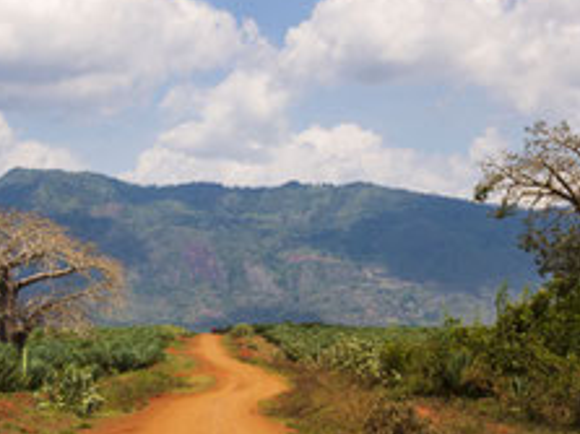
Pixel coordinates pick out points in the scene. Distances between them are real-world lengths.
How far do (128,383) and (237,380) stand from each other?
22.9 feet

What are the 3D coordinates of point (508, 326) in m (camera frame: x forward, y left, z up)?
(23.84, -5.61, -2.86)

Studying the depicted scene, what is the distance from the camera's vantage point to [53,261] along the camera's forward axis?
31.8 metres

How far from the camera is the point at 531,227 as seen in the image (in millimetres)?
36817

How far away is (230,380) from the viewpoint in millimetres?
36771

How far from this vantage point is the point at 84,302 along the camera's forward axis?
33830 millimetres

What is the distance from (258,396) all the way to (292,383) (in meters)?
4.71

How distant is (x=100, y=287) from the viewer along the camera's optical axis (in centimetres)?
3266

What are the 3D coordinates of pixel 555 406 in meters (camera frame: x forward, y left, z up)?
(19.30, -5.52, -4.01)

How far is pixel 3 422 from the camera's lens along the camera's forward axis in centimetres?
1936

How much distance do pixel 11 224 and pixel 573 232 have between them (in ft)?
70.4

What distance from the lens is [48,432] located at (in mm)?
19158

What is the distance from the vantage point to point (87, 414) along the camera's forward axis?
22843 millimetres

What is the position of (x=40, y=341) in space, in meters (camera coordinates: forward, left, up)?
(33.28, 9.39, -4.71)

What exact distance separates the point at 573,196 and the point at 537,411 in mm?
16906

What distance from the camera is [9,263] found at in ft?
99.2
